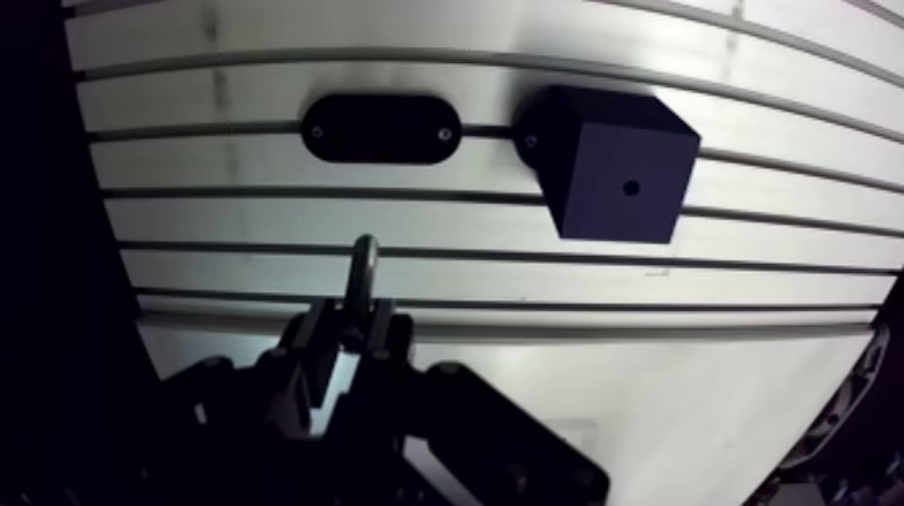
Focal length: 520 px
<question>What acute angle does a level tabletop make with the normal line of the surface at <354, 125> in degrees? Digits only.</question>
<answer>67</answer>
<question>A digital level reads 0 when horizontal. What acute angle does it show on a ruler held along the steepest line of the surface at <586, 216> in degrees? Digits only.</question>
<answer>2</answer>
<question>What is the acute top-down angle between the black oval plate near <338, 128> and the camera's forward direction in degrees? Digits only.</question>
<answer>84</answer>
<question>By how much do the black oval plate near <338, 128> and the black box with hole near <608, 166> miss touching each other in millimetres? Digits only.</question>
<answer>37</answer>
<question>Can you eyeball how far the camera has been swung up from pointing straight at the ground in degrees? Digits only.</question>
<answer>33</answer>
